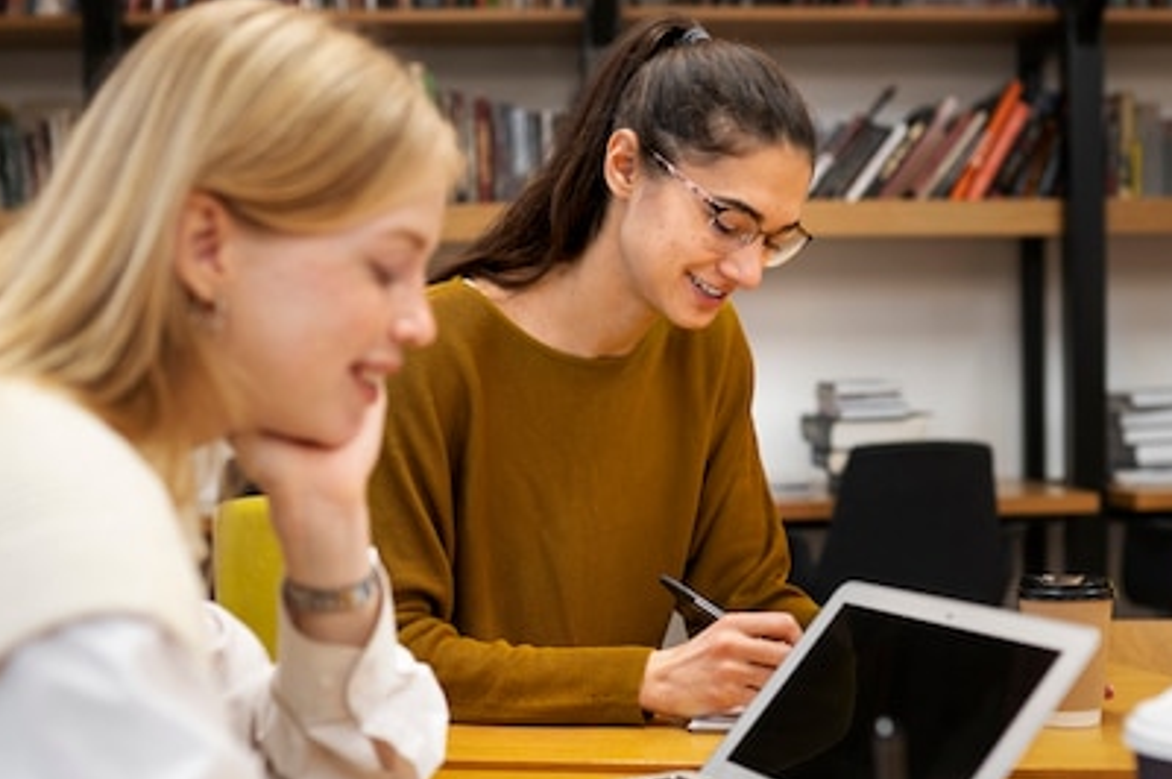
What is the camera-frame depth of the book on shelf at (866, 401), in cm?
412.9
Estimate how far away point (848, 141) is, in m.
4.062
